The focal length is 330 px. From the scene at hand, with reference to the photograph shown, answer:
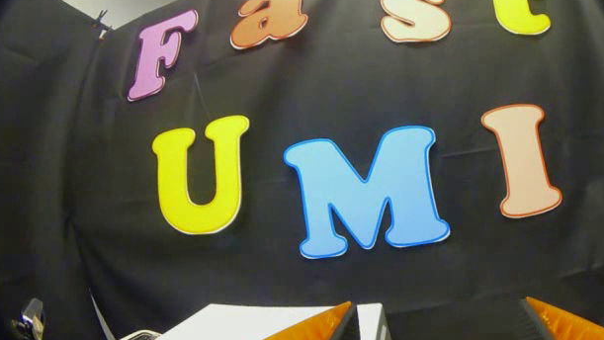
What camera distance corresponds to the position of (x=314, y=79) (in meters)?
0.758

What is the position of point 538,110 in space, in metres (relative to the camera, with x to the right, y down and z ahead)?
(0.556, -0.175, 0.599)

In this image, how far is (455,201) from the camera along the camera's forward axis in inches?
25.33

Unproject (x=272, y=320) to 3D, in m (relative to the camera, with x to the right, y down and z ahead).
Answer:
(-0.082, 0.312, 0.545)

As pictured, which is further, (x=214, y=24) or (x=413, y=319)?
(x=214, y=24)

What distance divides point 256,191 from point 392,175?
32.8cm

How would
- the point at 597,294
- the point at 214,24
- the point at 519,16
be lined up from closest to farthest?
the point at 597,294
the point at 519,16
the point at 214,24

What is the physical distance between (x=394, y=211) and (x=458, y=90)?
0.360m

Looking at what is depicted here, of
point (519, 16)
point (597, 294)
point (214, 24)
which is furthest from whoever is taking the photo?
point (214, 24)

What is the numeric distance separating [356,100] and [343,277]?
1.530ft

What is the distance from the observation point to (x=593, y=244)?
50.6 cm

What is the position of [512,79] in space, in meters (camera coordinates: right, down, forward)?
(0.498, -0.266, 0.628)

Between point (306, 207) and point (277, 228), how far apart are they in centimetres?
9.5

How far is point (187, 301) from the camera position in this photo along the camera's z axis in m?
0.804

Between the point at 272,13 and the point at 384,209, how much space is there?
674 mm

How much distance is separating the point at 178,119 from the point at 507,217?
35.56 inches

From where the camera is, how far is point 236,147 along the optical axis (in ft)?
2.561

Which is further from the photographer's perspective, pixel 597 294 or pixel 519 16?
pixel 519 16

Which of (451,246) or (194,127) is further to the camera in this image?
(194,127)

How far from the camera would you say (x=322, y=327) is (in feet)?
0.420

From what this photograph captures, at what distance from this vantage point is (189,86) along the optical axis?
851mm

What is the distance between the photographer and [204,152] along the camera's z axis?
81.2 centimetres

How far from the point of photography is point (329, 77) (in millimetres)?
749
